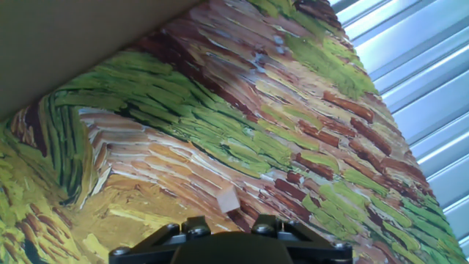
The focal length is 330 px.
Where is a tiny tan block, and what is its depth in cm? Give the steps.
Position in the image: (227, 196)
Edge pixels: (224, 187), (231, 210)
Size in pixels = sqrt((231 - 224)**2 + (210 - 187)**2) = 24 px
Real size ~ 2.3 cm
Distance from the camera = focal length * real size / size in pixels = 330 * 2.3 / 24 = 31.6 cm
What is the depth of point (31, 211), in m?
0.350
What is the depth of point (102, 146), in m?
0.346
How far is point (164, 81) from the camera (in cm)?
34.3
